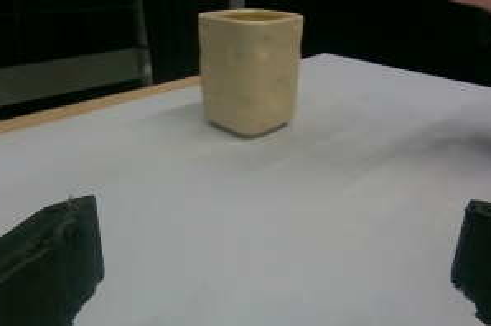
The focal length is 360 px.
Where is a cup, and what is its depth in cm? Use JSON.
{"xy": [249, 37], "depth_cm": 30.9}
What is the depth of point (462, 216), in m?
0.26
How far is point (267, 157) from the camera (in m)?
0.34
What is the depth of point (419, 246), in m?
0.23
